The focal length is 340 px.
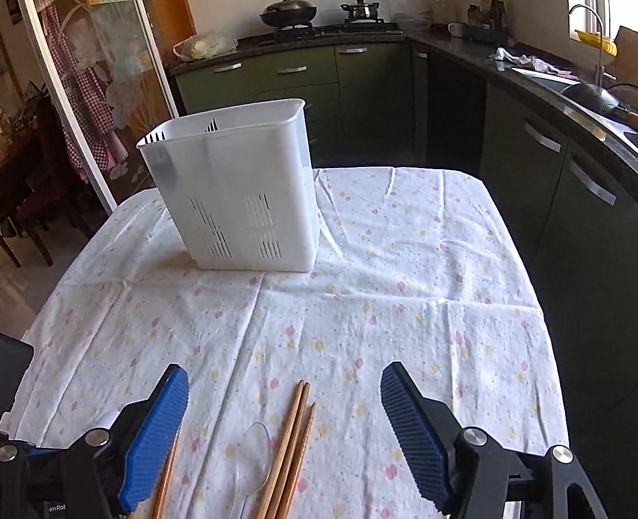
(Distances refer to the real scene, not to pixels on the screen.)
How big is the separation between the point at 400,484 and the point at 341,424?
6.3 centimetres

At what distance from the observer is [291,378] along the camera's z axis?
0.25m

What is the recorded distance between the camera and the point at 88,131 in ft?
3.40

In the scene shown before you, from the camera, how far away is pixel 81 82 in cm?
89.2

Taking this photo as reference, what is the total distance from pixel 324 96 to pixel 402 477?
1.80 m

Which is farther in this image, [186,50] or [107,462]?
[186,50]

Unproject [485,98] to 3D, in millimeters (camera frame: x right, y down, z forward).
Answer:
(488, -465, 799)

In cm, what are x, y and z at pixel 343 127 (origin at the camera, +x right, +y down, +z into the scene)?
(15.0, -74.5, 179.4)

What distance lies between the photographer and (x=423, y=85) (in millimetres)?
1406

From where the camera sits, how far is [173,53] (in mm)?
1543

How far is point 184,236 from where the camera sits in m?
0.32

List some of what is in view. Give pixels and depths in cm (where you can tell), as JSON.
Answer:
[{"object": "clear spoon", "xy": [252, 456]}, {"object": "whole utensil holder", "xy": [239, 189], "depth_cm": 26.9}]

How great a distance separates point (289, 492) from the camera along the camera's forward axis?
0.18 m

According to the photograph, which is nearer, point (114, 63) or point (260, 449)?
point (260, 449)

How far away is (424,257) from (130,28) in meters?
1.67

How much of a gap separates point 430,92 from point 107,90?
4.474 feet

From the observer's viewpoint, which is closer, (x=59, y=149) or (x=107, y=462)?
(x=107, y=462)

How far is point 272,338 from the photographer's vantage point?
277 mm
